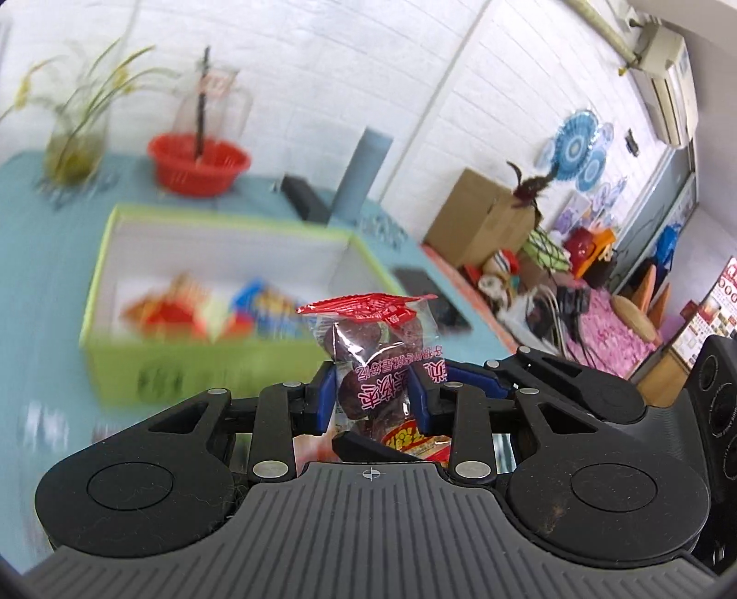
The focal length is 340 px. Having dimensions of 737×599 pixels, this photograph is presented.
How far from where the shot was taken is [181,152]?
49.4 centimetres

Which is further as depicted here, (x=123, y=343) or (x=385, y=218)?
(x=385, y=218)

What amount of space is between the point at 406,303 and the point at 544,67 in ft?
3.329

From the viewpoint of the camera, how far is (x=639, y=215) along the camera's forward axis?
1.775 meters

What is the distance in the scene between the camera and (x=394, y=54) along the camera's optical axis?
0.613m

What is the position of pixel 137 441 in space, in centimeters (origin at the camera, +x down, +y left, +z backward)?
(3.5, 5.5, -5.9)

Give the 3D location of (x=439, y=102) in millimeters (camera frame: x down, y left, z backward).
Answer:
(-451, -154, -734)

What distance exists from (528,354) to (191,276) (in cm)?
33.4

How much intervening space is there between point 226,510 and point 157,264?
1.101 ft

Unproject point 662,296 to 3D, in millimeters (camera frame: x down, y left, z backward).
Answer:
(72, -2718, -2414)

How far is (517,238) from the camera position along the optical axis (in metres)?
0.991

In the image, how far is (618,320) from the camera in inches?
62.12

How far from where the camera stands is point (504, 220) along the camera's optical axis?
89.6 centimetres

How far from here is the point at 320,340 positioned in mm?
155

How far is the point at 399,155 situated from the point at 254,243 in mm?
561

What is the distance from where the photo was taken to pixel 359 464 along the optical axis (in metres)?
0.063

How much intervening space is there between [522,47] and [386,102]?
0.444 meters

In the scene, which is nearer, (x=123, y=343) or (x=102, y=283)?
(x=123, y=343)

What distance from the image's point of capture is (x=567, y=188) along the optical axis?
1220mm

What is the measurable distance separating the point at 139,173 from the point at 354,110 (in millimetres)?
457

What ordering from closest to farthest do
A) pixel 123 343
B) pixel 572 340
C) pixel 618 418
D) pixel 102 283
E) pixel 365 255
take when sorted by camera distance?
pixel 618 418, pixel 123 343, pixel 102 283, pixel 365 255, pixel 572 340

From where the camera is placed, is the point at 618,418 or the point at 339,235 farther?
the point at 339,235

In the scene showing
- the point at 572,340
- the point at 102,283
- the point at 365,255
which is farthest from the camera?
the point at 572,340
